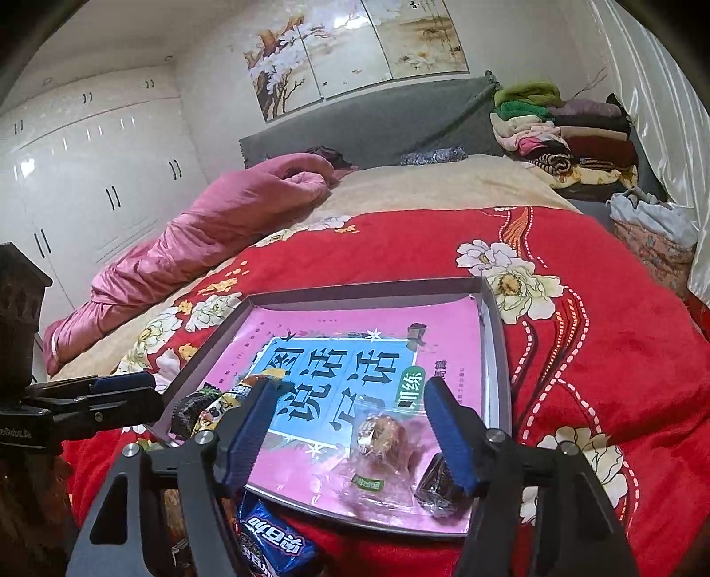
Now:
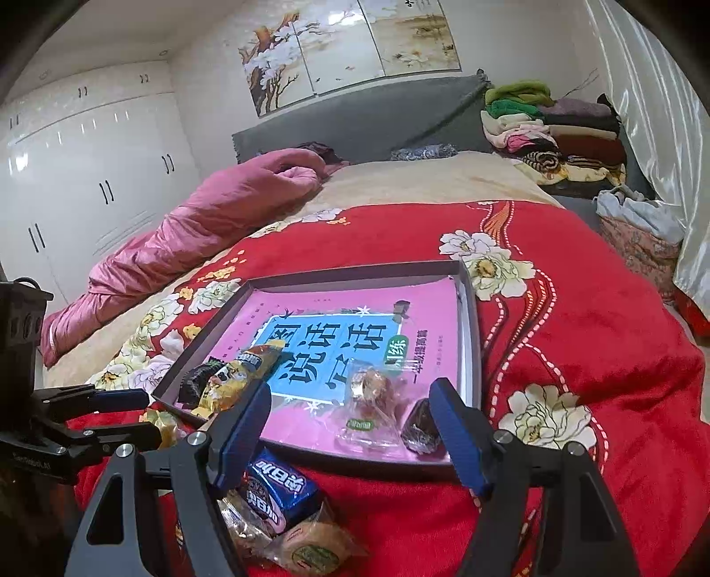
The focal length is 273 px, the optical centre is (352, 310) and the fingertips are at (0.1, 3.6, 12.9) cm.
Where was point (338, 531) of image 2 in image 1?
out of view
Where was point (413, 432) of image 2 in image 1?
[430, 496]
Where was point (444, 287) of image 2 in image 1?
[465, 308]
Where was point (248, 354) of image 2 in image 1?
[243, 386]
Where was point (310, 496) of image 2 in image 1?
[309, 559]
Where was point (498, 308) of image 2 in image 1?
[526, 334]
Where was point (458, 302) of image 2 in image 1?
[481, 325]
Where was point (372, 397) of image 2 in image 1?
[383, 451]
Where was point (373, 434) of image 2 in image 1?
[382, 494]
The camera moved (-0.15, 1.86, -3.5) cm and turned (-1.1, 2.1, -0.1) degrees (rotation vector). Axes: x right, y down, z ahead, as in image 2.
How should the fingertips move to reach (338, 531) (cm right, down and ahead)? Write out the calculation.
Same point in image 1: out of view, so can't triangulate
Estimated depth ≈ 11.6 cm
Right of the camera ≈ -0.8 cm
Down from the camera ≈ 12.4 cm
Offset = (right, down, depth) - fingertips = (-0.8, 12.4, 11.6) - (0.1, 3.6, 12.9) = (-0.9, 8.8, -1.3) cm
If I closed now, would that point be between the fingertips? no
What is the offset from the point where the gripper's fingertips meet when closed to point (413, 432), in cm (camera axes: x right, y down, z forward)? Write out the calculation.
Same point in image 1: (430, 496)
Lens distortion: too large to triangulate
Estimated depth ≈ 15.0 cm
Right of the camera ≈ 3.7 cm
Down from the camera ≈ 7.3 cm
Offset = (right, down, depth) - fingertips = (3.7, 7.3, 15.0) - (0.1, 3.6, 12.9) = (3.6, 3.7, 2.1) cm
If I closed now, would that point be between the fingertips? no
